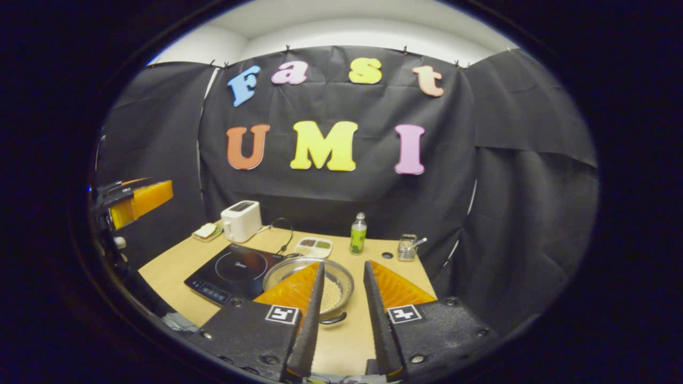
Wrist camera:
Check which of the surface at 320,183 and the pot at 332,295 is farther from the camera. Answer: The surface at 320,183.
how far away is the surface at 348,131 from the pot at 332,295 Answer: 34.3 inches.
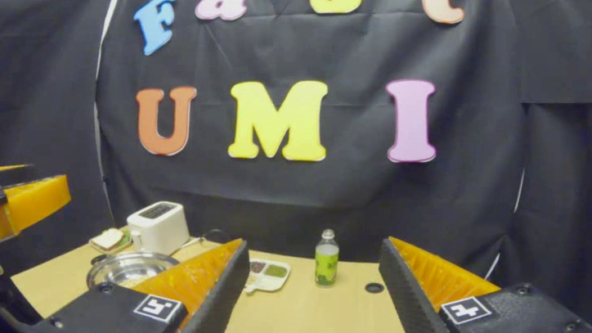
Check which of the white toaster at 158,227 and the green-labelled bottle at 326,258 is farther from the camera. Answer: The white toaster.
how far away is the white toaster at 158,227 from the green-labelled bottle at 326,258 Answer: 21.3 inches.
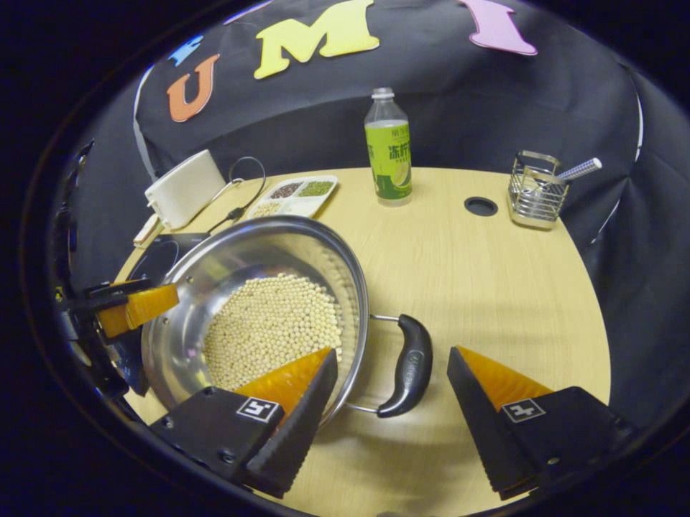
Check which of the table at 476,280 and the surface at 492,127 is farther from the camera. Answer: The surface at 492,127.
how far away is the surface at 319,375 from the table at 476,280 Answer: 8.4 inches.
